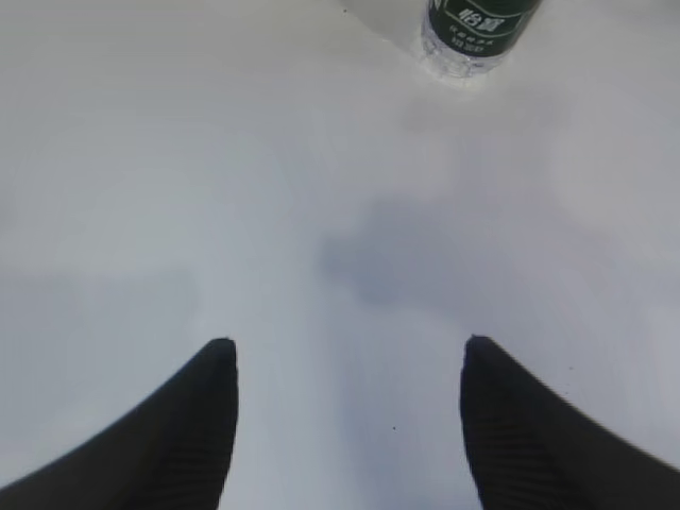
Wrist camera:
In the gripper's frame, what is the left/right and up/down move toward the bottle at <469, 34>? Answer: Right: 6.8 cm, up: 7.3 cm.
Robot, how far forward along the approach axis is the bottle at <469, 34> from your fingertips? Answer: About 21.5 cm.
